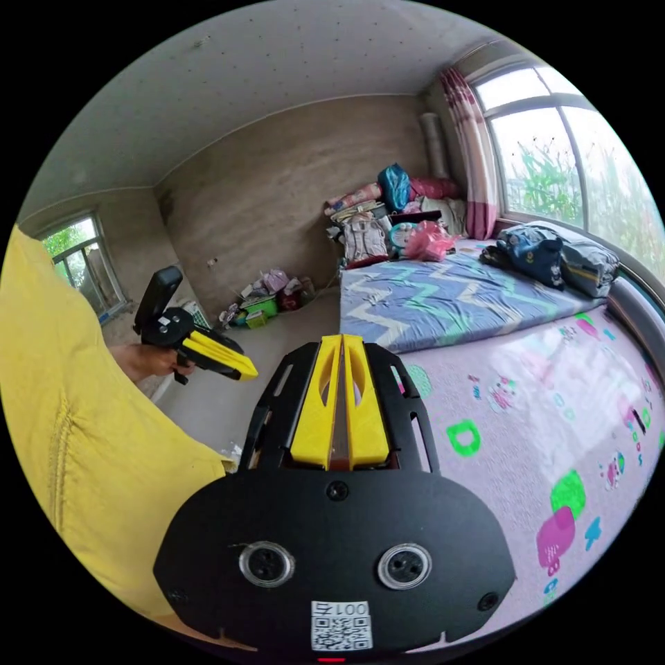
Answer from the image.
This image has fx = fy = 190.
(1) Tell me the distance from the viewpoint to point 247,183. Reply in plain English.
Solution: Somewhere near 213 cm.
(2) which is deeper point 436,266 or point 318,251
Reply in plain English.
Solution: Probably point 318,251.
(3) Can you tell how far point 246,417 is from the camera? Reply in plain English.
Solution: Roughly 159 cm from the viewpoint.
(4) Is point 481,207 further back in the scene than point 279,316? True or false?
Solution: False
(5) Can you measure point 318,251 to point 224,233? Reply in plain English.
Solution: About 156 cm.
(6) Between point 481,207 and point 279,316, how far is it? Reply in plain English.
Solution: Close to 312 cm.
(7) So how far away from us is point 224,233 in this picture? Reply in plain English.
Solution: Roughly 252 cm.
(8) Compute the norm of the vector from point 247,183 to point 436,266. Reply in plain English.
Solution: roughly 282 cm
